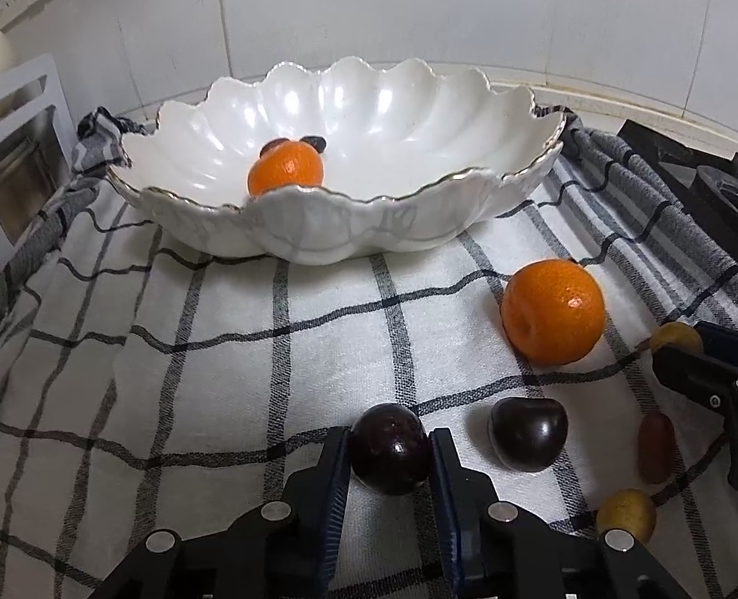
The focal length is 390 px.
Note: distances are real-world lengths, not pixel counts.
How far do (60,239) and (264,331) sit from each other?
230 millimetres

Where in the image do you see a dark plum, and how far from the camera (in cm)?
(391, 447), 10.4 cm

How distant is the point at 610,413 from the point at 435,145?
242 mm

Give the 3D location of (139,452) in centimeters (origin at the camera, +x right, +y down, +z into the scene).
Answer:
(-9.6, 6.0, 13.0)

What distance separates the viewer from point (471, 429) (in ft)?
0.450

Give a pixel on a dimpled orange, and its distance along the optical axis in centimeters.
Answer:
[553, 311], 13.4 centimeters

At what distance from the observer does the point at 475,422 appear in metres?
0.139

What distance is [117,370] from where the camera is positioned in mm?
160

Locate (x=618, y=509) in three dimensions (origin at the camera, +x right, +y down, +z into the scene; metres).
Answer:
(0.082, 0.067, 0.094)

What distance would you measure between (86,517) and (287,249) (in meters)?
0.143

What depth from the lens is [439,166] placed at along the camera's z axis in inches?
10.89

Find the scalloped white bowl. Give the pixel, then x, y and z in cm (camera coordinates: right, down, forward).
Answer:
(475,190), at (4.1, -4.3, 14.3)

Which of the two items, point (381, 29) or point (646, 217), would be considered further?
point (381, 29)

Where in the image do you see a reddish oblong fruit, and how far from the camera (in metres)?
(656,447), 0.112 metres

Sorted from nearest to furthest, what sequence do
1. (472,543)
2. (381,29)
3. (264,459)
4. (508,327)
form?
(472,543) → (264,459) → (508,327) → (381,29)

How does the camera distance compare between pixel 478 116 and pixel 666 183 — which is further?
pixel 478 116

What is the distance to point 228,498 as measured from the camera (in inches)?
4.71

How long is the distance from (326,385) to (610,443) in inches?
4.73

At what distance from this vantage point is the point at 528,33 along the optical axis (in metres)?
0.325

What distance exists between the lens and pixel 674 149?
222 mm

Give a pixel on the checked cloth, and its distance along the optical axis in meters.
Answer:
[241,354], 0.167 meters

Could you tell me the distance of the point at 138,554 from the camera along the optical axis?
2.07 inches
